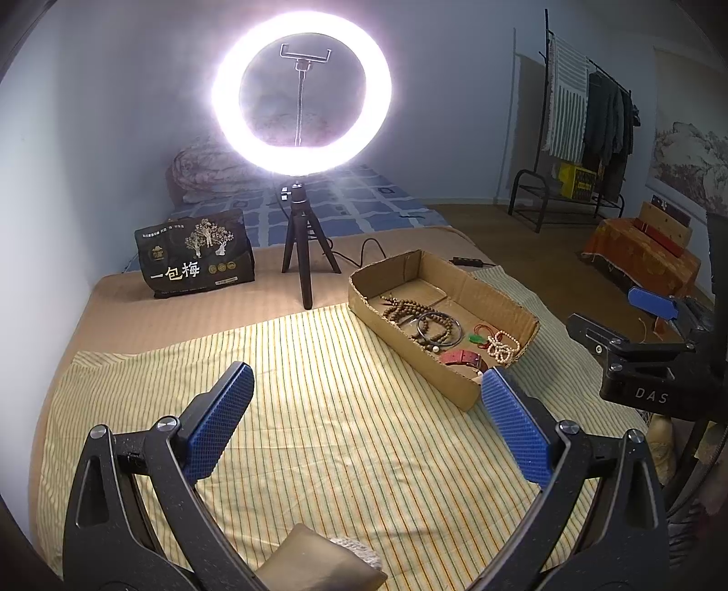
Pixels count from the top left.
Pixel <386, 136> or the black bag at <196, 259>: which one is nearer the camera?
The black bag at <196, 259>
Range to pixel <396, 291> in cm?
50 cm
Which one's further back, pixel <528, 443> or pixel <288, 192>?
Pixel <288, 192>
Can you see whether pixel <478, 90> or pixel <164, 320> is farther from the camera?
Pixel <478, 90>
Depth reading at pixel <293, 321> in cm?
43 cm
